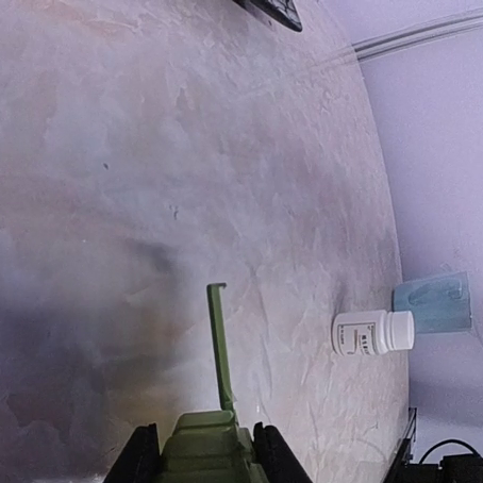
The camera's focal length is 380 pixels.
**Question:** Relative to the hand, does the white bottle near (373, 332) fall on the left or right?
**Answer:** right

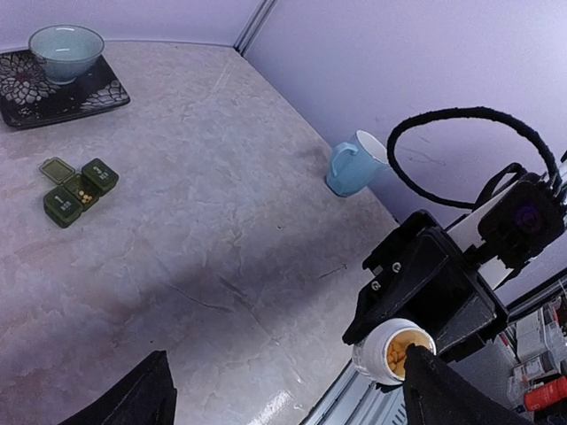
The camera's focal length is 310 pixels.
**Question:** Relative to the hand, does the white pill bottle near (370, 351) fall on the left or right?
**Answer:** right

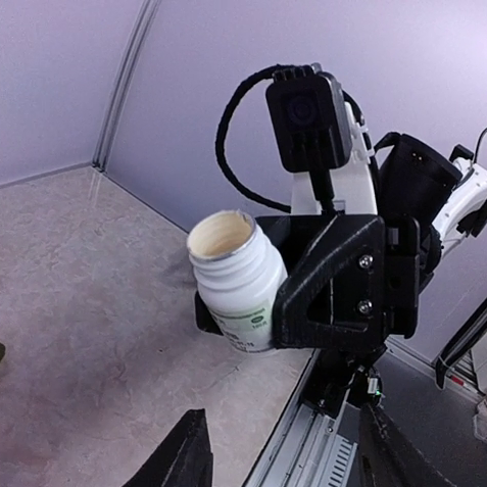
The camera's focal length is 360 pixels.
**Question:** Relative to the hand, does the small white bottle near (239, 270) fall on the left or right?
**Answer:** left

